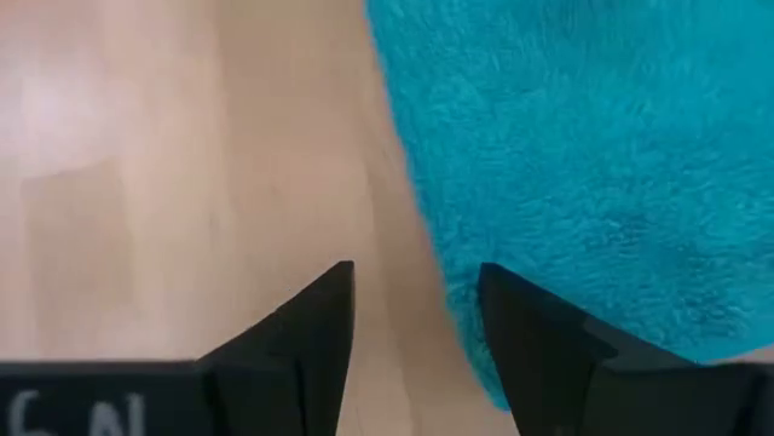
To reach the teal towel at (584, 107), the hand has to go right.
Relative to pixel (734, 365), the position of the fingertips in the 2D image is higher.
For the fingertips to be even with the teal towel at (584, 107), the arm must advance 3 cm.
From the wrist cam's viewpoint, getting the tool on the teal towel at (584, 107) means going up.
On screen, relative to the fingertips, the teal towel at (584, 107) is higher.
